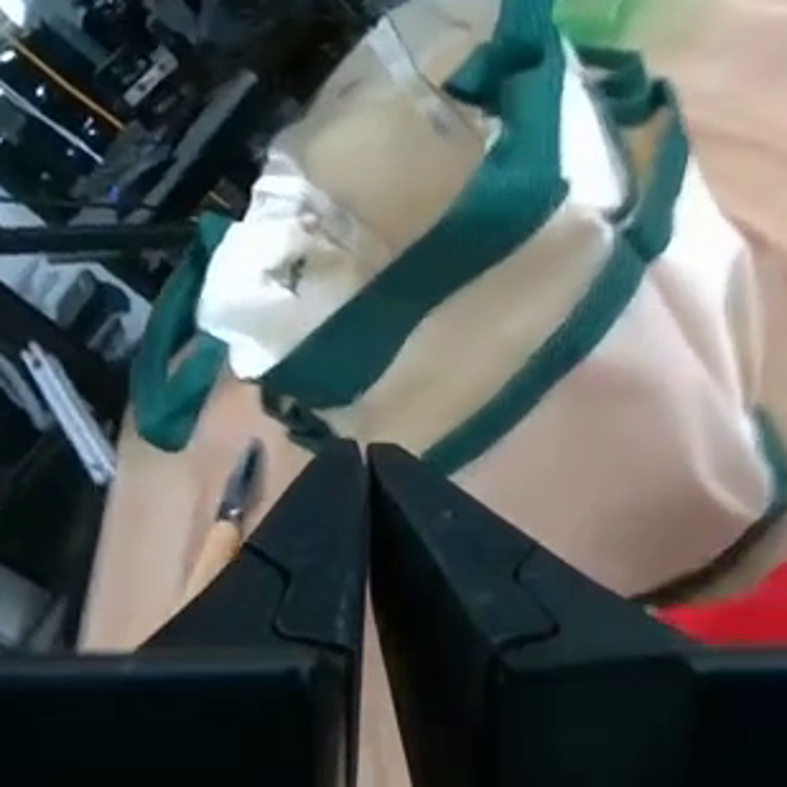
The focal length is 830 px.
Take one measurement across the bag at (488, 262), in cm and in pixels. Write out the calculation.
Actual size: about 22.4 cm
Edges: (309, 111), (780, 508)
Apparent size = sqrt((780 - 309)^2 + (508 - 111)^2) = 616 px
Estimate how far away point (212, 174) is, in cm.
115.4
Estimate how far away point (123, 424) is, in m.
0.788
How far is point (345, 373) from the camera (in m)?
0.203
